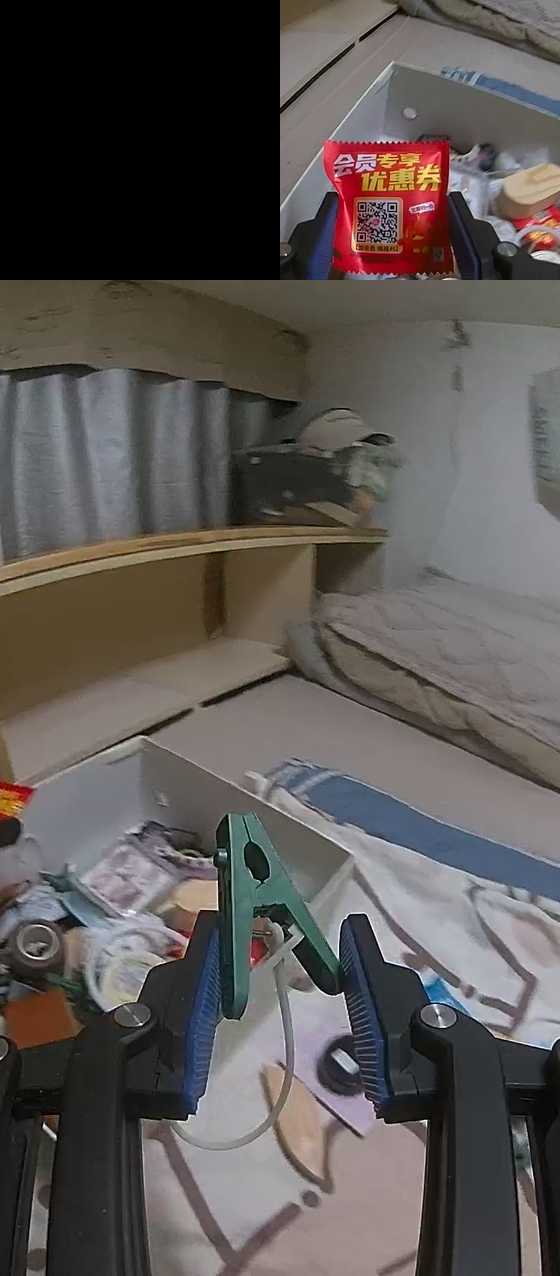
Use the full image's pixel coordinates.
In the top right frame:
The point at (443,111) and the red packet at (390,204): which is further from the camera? The point at (443,111).
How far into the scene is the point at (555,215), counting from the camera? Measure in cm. Approx. 25.0 cm.
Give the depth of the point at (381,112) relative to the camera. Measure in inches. Approx. 12.7 in.
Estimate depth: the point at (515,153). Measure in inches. Approx. 13.2 in.
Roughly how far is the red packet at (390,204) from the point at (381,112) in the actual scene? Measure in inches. Approx. 8.6 in.
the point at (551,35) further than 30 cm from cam Yes.
